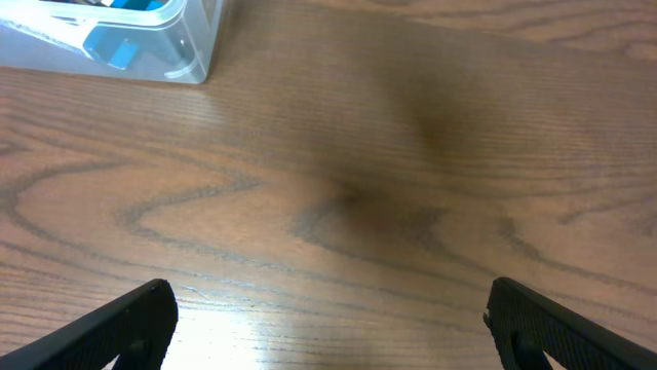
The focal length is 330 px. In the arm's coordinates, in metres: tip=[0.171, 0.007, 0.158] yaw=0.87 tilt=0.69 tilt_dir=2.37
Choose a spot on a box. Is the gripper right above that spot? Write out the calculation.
Box: at (115, 40)
Where the gripper would land: (312, 284)
Offset right in the image ≈ -0.138 m
Offset up in the image ≈ 0.159 m
Image right, in the arm's axes = (cos(yaw), sin(yaw)) = (cos(0.87), sin(0.87)) = (0.645, 0.764)
Image up, in the arm's axes = (-sin(yaw), cos(yaw)) = (-0.764, 0.645)
Move = offset right · image right + offset up · image up = -0.138 · (0.645, 0.764) + 0.159 · (-0.764, 0.645) = (-0.210, -0.003) m
Goal = tip + move = (0.171, 0.007) + (-0.210, -0.003) = (-0.039, 0.004) m
Length of the move = √((-0.210)² + (-0.003)²) = 0.210 m
Lined up (within 0.02 m)? 0.210 ≥ 0.02, so no
